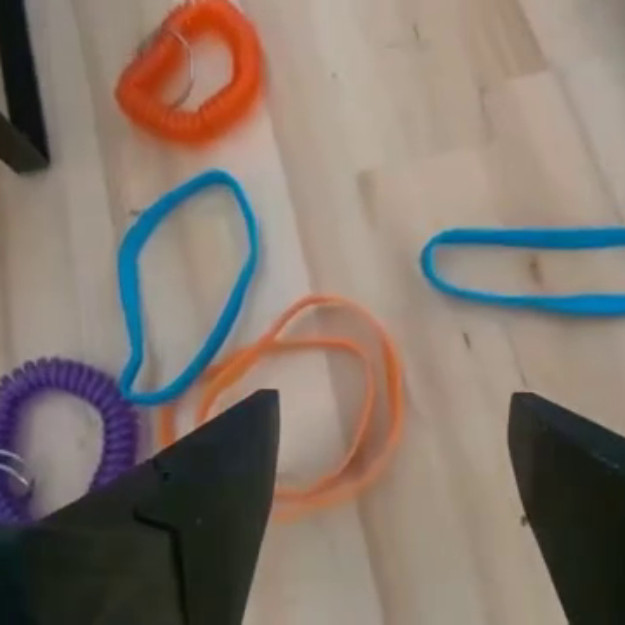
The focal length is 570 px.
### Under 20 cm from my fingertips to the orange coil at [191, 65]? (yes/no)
yes

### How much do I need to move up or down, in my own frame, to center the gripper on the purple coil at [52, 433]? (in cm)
down: 3.3

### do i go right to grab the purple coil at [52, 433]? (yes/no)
no

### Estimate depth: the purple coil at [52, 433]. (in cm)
16.2

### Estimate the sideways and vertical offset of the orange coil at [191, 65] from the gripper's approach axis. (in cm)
left: 6.5 and up: 6.8

